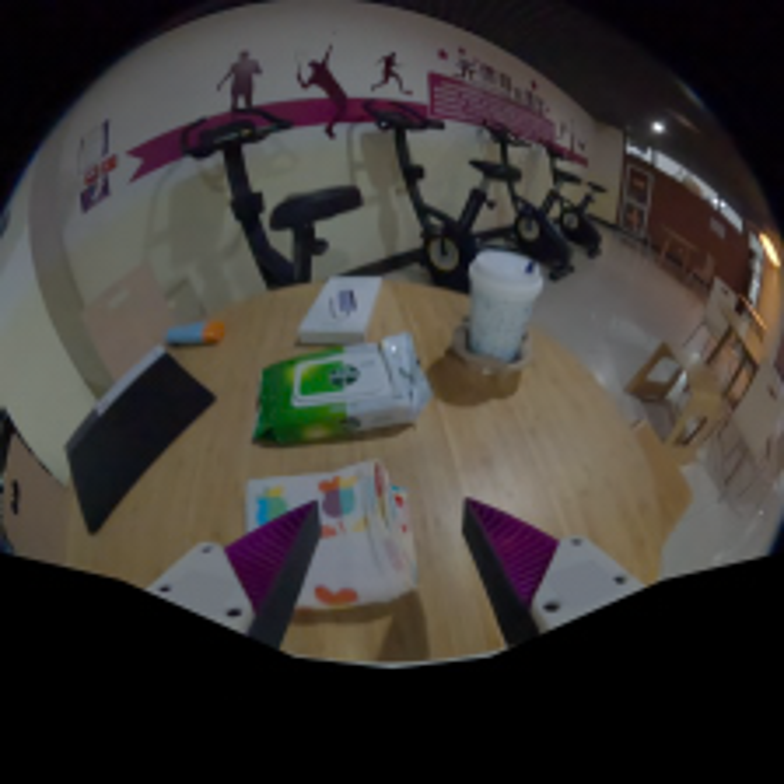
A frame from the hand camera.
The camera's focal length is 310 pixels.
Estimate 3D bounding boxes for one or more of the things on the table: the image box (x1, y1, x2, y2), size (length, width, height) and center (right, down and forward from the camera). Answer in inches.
white patterned cloth: [245, 462, 416, 609]; [5.9, 4.8, 2.3]; [-2.2, 5.1, 9.3] in
green wet wipes pack: [256, 332, 430, 444]; [8.0, 4.3, 1.8]; [-2.6, 0.1, 14.3] in

